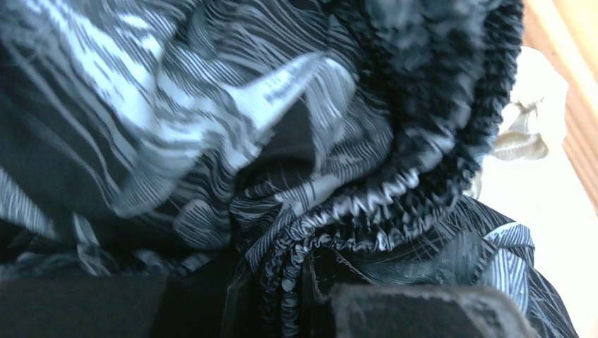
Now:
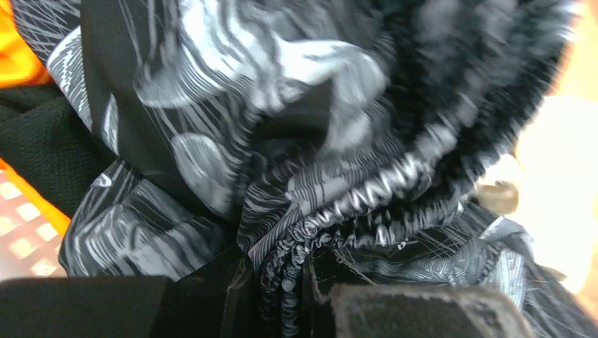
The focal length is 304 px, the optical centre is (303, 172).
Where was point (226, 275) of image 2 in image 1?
on the gripper
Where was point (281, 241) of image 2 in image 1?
moved
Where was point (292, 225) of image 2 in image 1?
moved
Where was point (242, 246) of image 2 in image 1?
on the gripper
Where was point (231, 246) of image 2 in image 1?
on the gripper
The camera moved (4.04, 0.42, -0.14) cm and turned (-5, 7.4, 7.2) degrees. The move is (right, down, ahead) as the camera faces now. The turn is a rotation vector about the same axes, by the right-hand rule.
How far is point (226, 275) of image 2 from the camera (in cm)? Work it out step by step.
Match in image 1: it moves with the camera, so can't triangulate
Depth by eye ≈ 7.7 cm
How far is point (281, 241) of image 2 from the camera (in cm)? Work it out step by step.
Match in image 1: it moved, so can't triangulate
Depth by eye ≈ 9.2 cm
